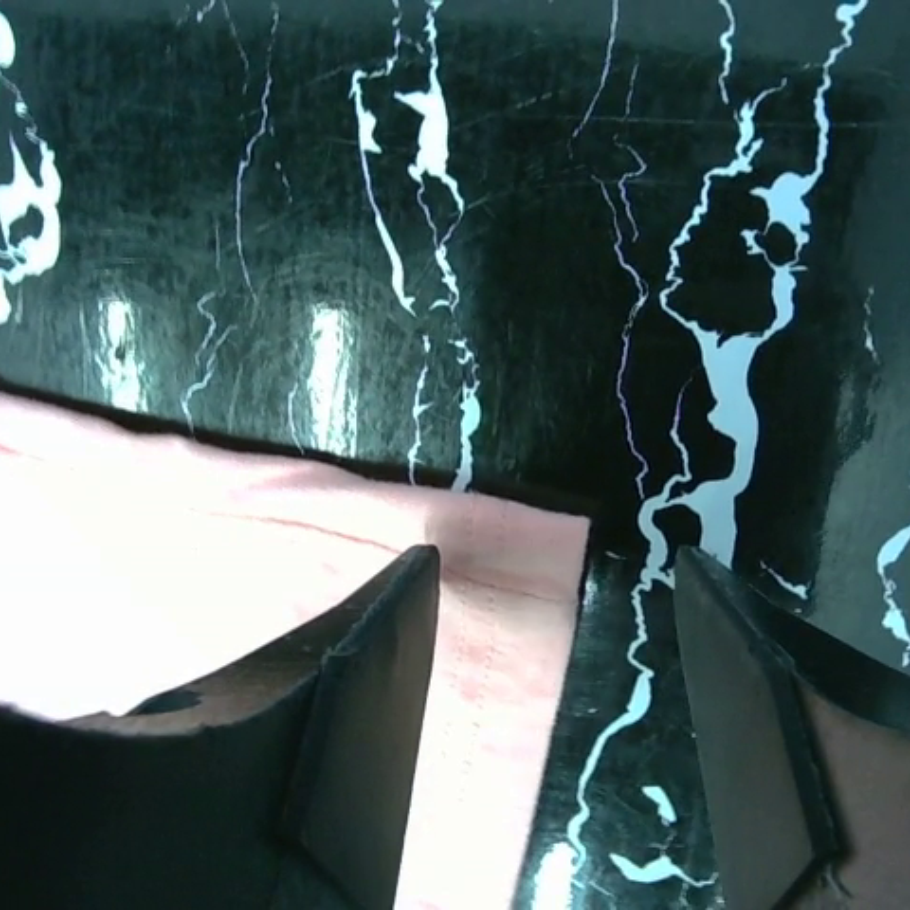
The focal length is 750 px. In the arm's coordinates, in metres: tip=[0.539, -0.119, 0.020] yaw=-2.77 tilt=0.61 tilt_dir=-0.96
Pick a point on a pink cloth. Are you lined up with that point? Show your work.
Pink cloth: pixel (186, 548)
Spot straight below the gripper: (558, 550)
Gap right in the picture: about -0.091 m
Gap up in the picture: about -0.007 m
Picture right, in the arm's axes = (cos(yaw), sin(yaw)) = (cos(-2.77), sin(-2.77)) = (-0.932, -0.363)
Picture up, in the arm's axes = (-sin(yaw), cos(yaw)) = (0.363, -0.932)
Move = gap right * picture right + gap up * picture up = -0.091 * (-0.932, -0.363) + (-0.007) * (0.363, -0.932) = (0.082, 0.040) m
Goal = tip + move = (0.539, -0.119) + (0.082, 0.040) = (0.621, -0.079) m
Length of the move = sqrt(0.082^2 + 0.040^2) = 0.091 m
Lined up (within 0.02 m)? 0.091 >= 0.02, so no
